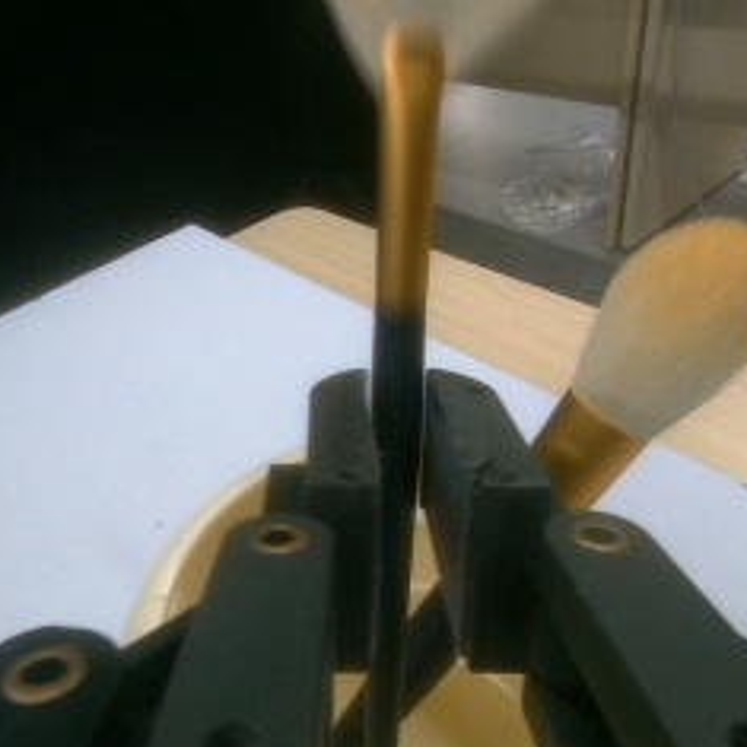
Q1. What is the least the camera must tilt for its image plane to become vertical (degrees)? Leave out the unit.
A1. 38

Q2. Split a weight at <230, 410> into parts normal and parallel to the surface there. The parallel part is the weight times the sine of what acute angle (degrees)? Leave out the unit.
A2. 0

